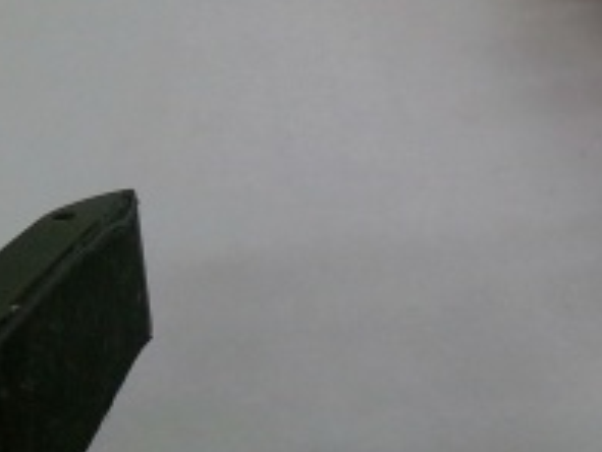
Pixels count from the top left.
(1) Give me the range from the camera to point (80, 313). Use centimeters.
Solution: 8.2
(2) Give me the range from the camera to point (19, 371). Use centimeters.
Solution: 7.0
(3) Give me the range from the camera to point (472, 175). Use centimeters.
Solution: 18.1
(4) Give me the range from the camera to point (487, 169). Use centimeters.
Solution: 18.2
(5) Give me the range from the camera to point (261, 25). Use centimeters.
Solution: 24.2
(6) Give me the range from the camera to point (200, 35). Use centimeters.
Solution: 24.1
